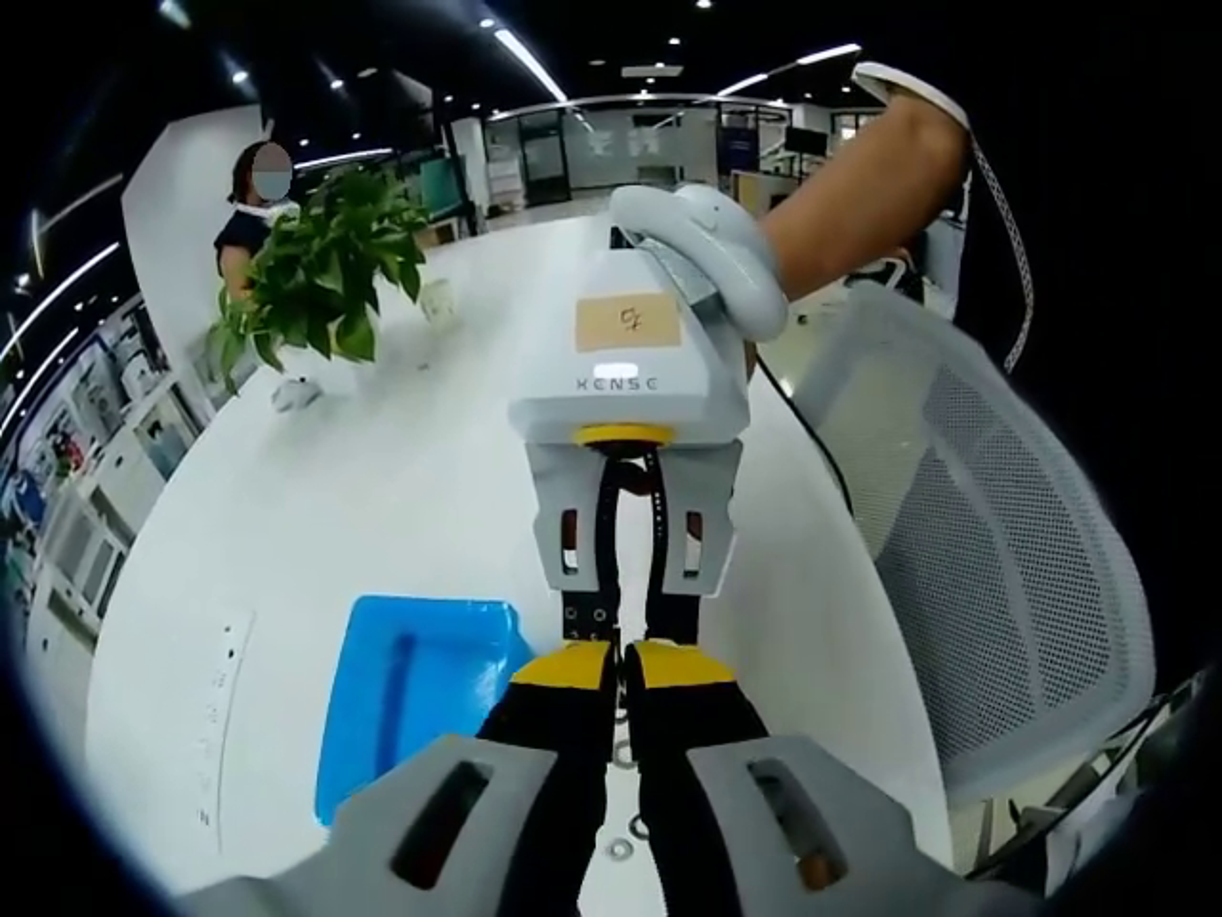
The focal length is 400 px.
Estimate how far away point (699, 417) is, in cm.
9.5
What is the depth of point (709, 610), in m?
0.26
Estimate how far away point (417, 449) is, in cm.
41.7
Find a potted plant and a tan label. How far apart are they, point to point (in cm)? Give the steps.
Potted plant: pixel (319, 258), depth ≈ 34.6 cm
Tan label: pixel (634, 319), depth ≈ 9.3 cm
Offset across the image ≈ 42.8 cm
Depth offset = 34.6 − 9.3 = 25.3 cm
Total distance = √(offset across the image² + depth offset²) = √(42.8² + 25.3²) = 49.7 cm
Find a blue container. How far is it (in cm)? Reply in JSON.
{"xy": [426, 667], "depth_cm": 23.5}
